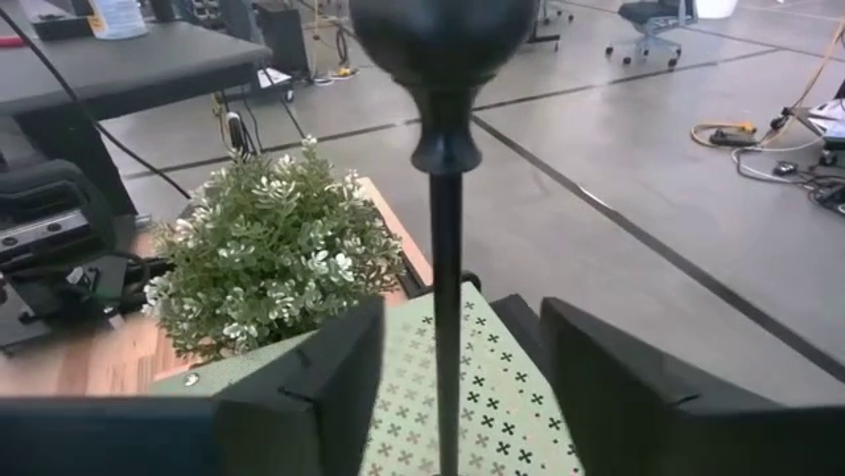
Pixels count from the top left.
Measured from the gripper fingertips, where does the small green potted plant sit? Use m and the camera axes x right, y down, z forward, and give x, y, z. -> (-0.104, -0.012, 0.178)
